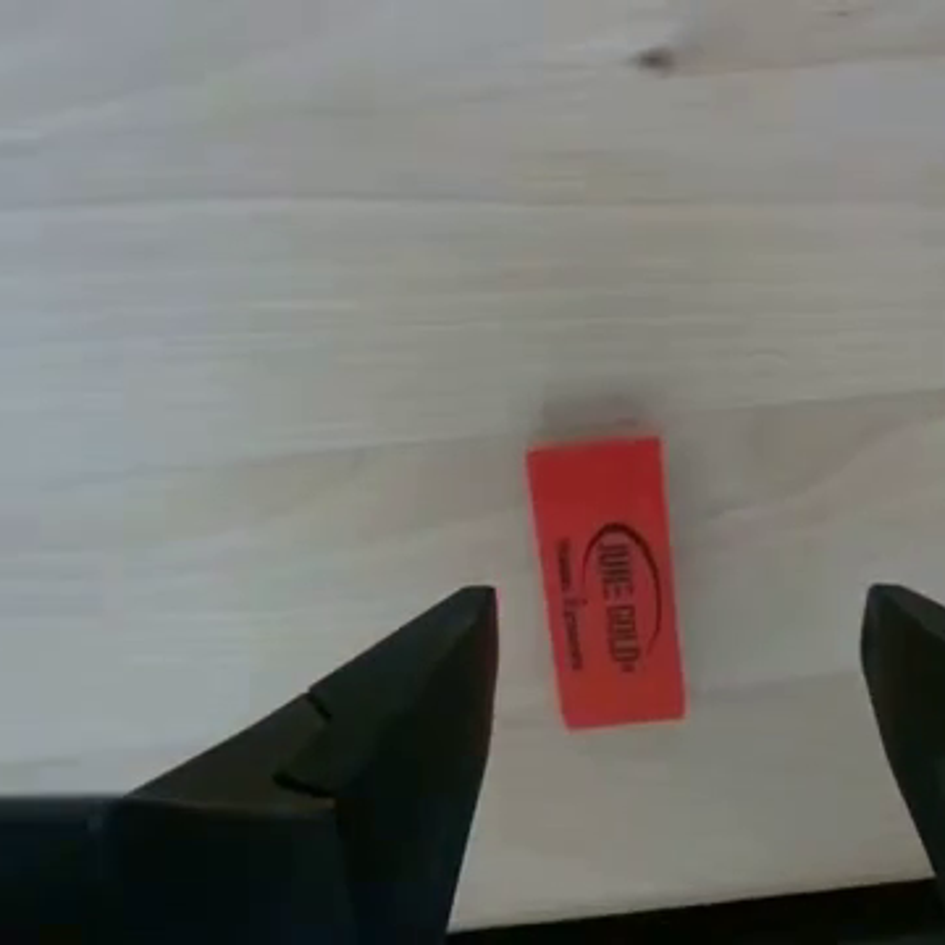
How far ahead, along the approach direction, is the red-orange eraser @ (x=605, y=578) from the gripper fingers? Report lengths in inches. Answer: ~0.9 inches.
